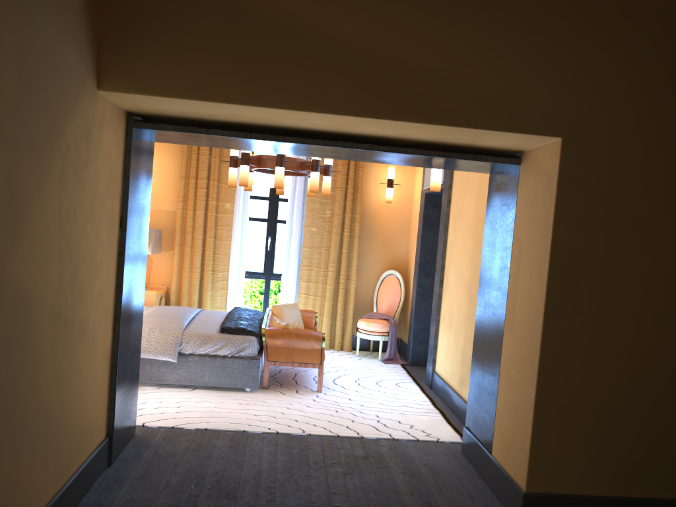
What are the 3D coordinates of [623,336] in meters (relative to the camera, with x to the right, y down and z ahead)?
(1.62, 0.40, 3.32)

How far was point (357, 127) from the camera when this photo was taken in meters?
3.43

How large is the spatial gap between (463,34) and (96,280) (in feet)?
7.88

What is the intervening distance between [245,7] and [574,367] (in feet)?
8.71

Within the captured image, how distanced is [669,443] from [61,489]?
3327mm

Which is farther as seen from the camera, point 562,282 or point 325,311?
point 325,311

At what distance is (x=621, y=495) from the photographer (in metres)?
3.38

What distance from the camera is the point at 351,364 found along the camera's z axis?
7114 millimetres

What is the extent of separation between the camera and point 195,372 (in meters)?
5.46

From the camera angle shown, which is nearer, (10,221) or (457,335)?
(10,221)

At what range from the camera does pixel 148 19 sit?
3001 mm

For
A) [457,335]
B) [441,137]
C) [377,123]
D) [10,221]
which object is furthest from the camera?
[457,335]

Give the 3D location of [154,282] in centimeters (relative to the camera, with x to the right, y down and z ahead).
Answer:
(-245, 23, 779)

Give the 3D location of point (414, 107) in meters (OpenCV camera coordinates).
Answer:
(0.41, -0.85, 3.14)

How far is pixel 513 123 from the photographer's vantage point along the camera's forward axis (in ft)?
10.5

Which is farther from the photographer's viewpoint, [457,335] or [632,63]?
[457,335]

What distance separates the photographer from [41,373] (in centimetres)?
257

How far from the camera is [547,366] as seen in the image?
3296 mm

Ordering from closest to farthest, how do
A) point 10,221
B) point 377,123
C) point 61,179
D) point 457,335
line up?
point 10,221
point 61,179
point 377,123
point 457,335

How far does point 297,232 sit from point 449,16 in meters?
4.85

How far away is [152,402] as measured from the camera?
4.99 metres

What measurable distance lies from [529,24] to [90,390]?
3136 mm

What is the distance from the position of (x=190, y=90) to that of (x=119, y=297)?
4.51 feet
